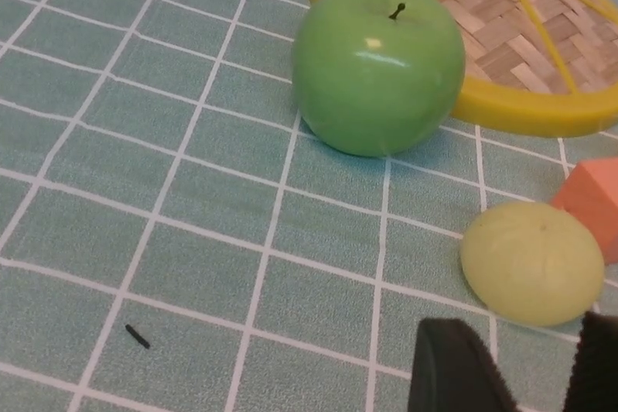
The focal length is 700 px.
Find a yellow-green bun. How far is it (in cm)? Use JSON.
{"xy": [531, 254], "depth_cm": 27.0}
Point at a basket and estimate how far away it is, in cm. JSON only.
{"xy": [558, 63], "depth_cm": 39.1}
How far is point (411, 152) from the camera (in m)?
0.348
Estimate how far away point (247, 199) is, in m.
0.301
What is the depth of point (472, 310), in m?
0.286
